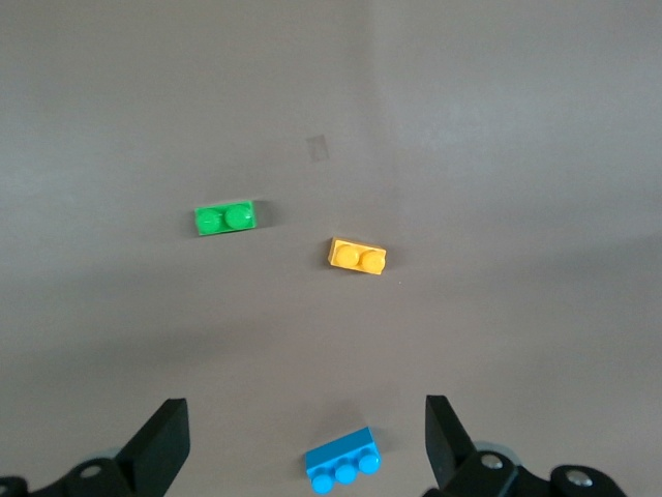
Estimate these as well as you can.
<question>Reading the picture like a line of English text, which of the block at (336, 461) or the green two-stud brick at (226, 217) would you reach last?</question>
<answer>the block</answer>
<question>Which edge of the image, left or right, is the green two-stud brick at (226, 217) closer to than the gripper is?</question>
<answer>left</answer>
